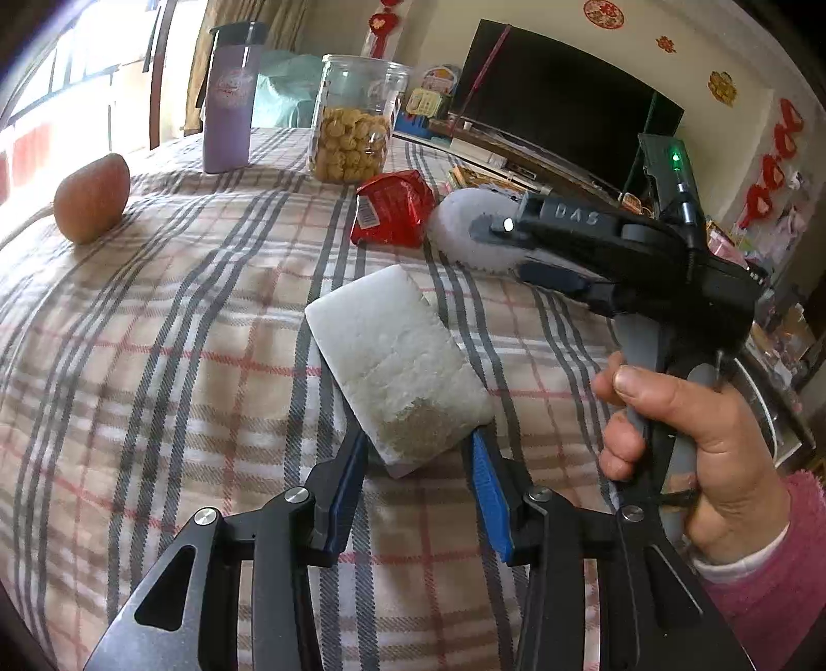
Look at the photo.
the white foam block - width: 5.0cm
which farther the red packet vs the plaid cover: The red packet
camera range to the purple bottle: 25.0cm
